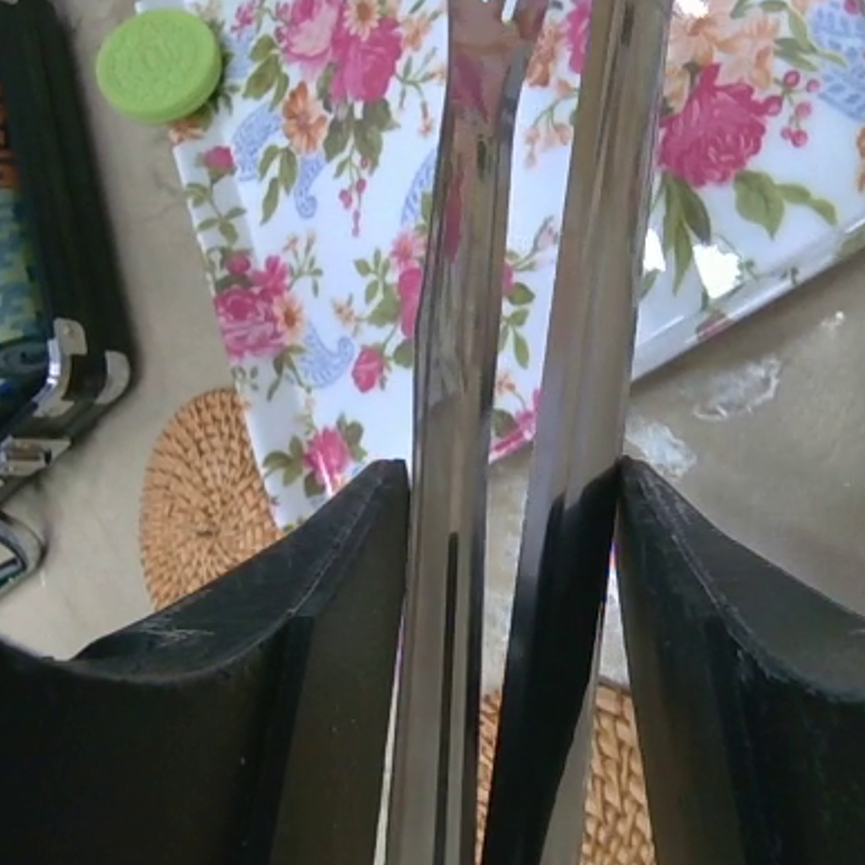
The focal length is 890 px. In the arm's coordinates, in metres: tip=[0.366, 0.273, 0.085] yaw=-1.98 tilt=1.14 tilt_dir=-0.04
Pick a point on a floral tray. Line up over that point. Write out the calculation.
Floral tray: at (812, 92)
Going straight down, the gripper lands at: (511, 480)
Offset right in the image ≈ 0.034 m
Offset up in the image ≈ 0.081 m
Image right, in the arm's axes = (cos(yaw), sin(yaw)) = (cos(-1.98), sin(-1.98)) = (-0.398, -0.917)
Image up, in the arm's axes = (-sin(yaw), cos(yaw)) = (0.917, -0.398)
Move = offset right × image right + offset up × image up = 0.034 × (-0.398, -0.917) + 0.081 × (0.917, -0.398) = (0.061, -0.063) m
Target = tip + move = (0.366, 0.273) + (0.061, -0.063) = (0.427, 0.210) m
Length of the move = √(0.061² + (-0.063)²) = 0.088 m
Lined up before moving (within 0.02 m)? 0.088 ≥ 0.02, so no
